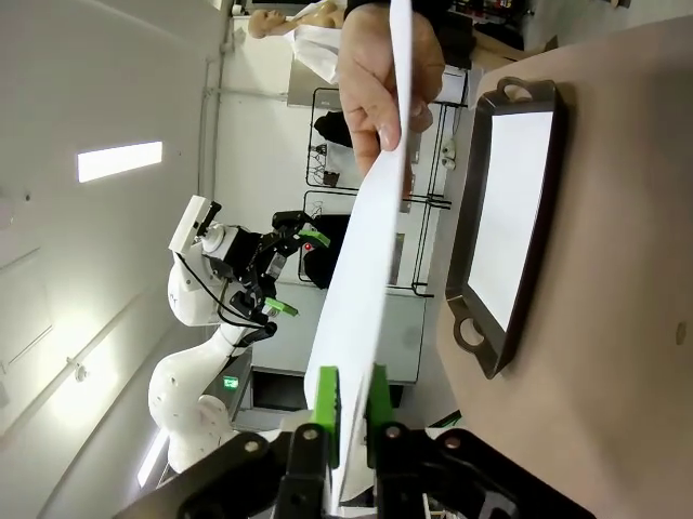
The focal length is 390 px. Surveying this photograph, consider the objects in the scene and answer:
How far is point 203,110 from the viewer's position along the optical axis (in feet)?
12.11

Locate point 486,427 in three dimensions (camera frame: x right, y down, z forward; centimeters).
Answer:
(20.8, 23.7, 53.4)

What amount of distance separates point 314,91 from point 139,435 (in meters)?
3.76

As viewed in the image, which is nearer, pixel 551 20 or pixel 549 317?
pixel 549 317

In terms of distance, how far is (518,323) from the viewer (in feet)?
1.50

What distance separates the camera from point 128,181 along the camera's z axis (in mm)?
2603

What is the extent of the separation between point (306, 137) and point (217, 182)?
1140mm

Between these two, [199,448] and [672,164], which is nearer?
[672,164]

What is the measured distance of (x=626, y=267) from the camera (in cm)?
27.8

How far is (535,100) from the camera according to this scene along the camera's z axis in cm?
44.5

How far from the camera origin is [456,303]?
707 millimetres

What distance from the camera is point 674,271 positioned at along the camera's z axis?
0.22m

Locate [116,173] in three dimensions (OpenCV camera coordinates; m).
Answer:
(-1.677, -0.705, 2.428)

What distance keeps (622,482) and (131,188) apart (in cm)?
320.5

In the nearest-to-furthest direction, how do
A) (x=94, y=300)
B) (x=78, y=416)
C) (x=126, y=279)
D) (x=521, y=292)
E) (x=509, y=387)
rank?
(x=521, y=292)
(x=509, y=387)
(x=78, y=416)
(x=94, y=300)
(x=126, y=279)

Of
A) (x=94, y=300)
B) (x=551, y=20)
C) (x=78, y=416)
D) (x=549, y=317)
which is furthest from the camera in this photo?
(x=94, y=300)

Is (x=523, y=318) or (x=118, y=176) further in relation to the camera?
(x=118, y=176)

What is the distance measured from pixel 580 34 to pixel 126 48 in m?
2.89

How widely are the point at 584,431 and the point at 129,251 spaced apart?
10.264ft

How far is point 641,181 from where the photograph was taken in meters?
0.26

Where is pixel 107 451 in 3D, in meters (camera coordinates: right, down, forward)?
(-1.827, 1.371, 2.351)

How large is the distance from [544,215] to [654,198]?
0.17 metres

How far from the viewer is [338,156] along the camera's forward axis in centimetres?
395.3
